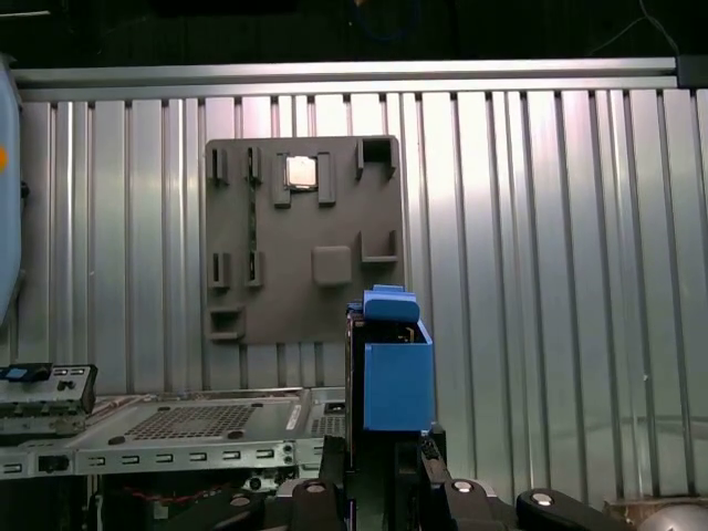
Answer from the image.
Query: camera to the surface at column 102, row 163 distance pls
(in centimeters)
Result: Approx. 46.6 centimeters
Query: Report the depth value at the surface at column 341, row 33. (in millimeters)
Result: Approx. 1303 millimeters
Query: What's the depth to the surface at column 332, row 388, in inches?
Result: Approx. 17.6 inches
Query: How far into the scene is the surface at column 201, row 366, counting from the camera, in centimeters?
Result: Approx. 45.5 centimeters
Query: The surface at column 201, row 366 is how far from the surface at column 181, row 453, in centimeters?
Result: Approx. 17.8 centimeters
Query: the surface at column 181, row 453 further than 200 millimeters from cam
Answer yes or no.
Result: Yes
